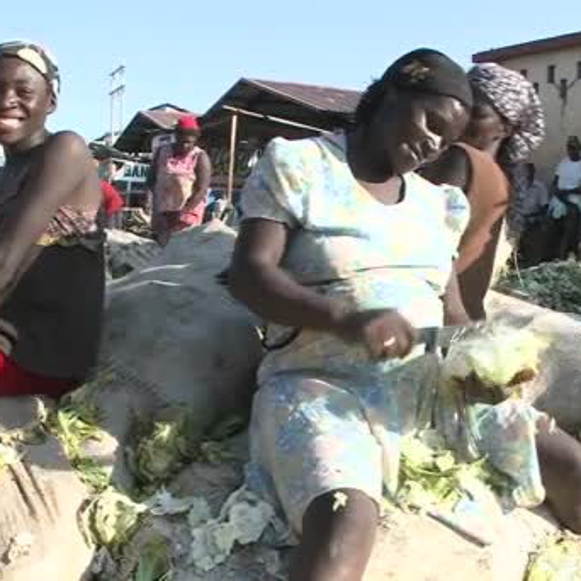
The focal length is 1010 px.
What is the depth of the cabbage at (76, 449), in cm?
259.8
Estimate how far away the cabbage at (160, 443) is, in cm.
268.6
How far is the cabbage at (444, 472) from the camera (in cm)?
243.2
